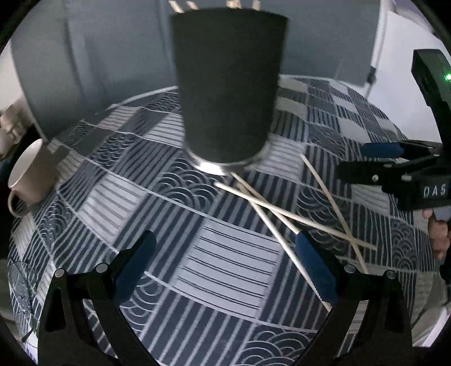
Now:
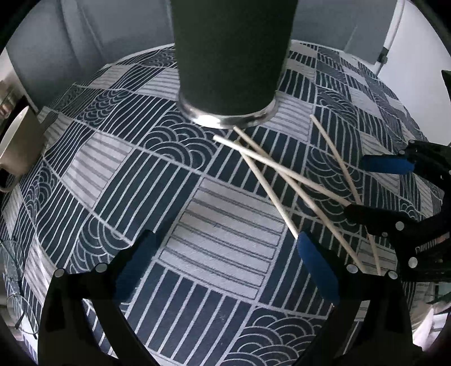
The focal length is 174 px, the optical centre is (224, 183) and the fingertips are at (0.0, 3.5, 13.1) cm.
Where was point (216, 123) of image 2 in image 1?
[217, 170]
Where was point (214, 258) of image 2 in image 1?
[219, 285]
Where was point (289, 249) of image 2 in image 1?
[283, 275]
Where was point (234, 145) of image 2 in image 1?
[233, 189]
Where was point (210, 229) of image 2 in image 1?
[215, 261]
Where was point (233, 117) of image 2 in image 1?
[231, 164]
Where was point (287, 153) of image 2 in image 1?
[279, 193]
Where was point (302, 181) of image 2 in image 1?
[292, 217]
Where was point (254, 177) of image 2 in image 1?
[250, 216]
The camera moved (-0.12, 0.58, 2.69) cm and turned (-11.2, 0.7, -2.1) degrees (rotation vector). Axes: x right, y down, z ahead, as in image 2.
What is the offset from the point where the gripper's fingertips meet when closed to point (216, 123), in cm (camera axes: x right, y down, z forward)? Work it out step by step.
Same point in image 1: (217, 170)
Lens distortion: too large to triangulate
Estimated depth ≈ 16.0 cm
Right of the camera ≈ -0.8 cm
Down from the camera ≈ -5.7 cm
Offset = (right, down, depth) - fingertips = (-0.8, -5.7, 16.0) - (0.0, 3.5, 13.1) = (-0.8, -9.2, 2.9) cm
Between the fingers? no
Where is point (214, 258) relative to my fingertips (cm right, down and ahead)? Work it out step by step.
Same point in image 1: (219, 285)
Lens distortion: too large to triangulate
Estimated depth ≈ 11.1 cm
Right of the camera ≈ -0.7 cm
Down from the camera ≈ 5.1 cm
Offset = (right, down, depth) - fingertips = (-0.7, 5.1, 11.1) - (0.0, 3.5, 13.1) = (-0.7, 1.6, -2.0) cm
Between the fingers? maybe
